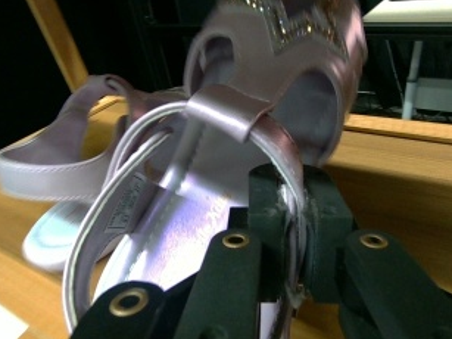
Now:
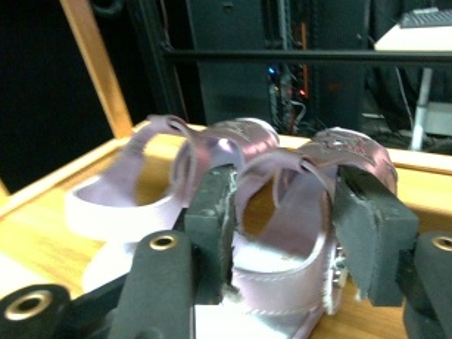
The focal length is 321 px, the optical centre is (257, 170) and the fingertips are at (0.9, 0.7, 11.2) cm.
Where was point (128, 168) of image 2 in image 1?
[71, 131]
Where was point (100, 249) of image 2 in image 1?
[43, 214]
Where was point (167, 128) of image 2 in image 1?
[105, 89]
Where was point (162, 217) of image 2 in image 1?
[92, 175]
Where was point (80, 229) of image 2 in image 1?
[14, 190]
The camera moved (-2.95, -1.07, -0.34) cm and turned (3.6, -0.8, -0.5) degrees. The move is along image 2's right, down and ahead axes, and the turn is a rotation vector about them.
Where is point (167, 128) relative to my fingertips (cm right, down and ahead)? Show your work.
Same point in image 1: (105, 89)
Lens distortion: small
Corrected for the turn = (105, 89) rotated by (-3.6, 0.8, 0.5) degrees = (113, 109)
Shift in x = 113 - 167 = -54 px
Pixels from centre = 113 - 257 = -144 px
Depth = (focal length * move right - pixels from centre * move ahead) / shift = (321 * (-2.95) - (-144) * (-0.34)) / (-54) = (-946.95 - 48.96) / (-54) = -995.91 / (-54) = 18.4 cm
Right of the camera = (x - centre x) * depth / focal length = (167 - 257) * 18.4 / 321 = -5.2 cm
Down from the camera = (y - centre y) * depth / focal length = (128 - 170) * 18.4 / 321 = -2.4 cm
Offset = (right, down, depth) - fingertips = (-5.2, -2.4, 18.4) - (0.9, 0.7, 11.2) = (-6.1, -3.1, 7.2) cm
Would the fingertips close on that exact spot? no
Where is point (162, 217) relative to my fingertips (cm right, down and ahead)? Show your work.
Same point in image 1: (92, 175)
Lens distortion: small
Corrected for the turn = (92, 175) rotated by (-3.6, 0.8, 0.5) degrees = (97, 194)
Shift in x = 97 - 162 = -65 px
Pixels from centre = 97 - 257 = -160 px
Depth = (focal length * move right - pixels from centre * move ahead) / shift = (321 * (-2.95) - (-160) * (-0.34)) / (-65) = (-946.95 - 54.4) / (-65) = -1001.35 / (-65) = 15.4 cm
Right of the camera = (x - centre x) * depth / focal length = (162 - 257) * 15.4 / 321 = -4.6 cm
Down from the camera = (y - centre y) * depth / focal length = (217 - 170) * 15.4 / 321 = 2.3 cm
Offset = (right, down, depth) - fingertips = (-4.6, 2.3, 15.4) - (0.9, 0.7, 11.2) = (-5.5, 1.6, 4.2) cm
Would the fingertips close on that exact spot? no
